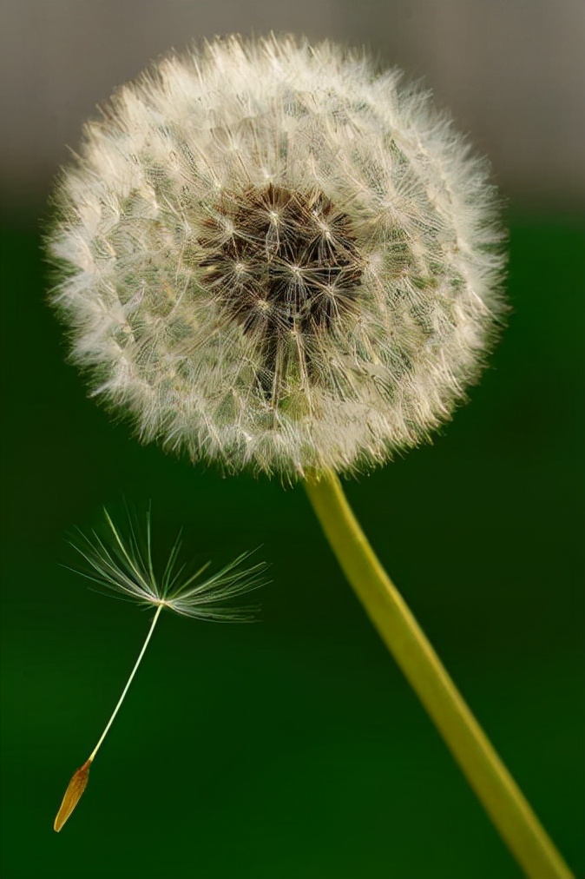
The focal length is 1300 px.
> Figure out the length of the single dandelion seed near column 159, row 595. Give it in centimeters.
Approximately 2.1 centimeters
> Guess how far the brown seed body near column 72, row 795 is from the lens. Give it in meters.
Approximately 0.074 meters
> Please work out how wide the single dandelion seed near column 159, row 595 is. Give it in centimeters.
Approximately 1.3 centimeters
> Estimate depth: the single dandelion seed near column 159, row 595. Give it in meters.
Approximately 0.083 meters
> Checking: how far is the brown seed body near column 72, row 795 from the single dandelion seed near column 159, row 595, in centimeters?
Approximately 1.5 centimeters
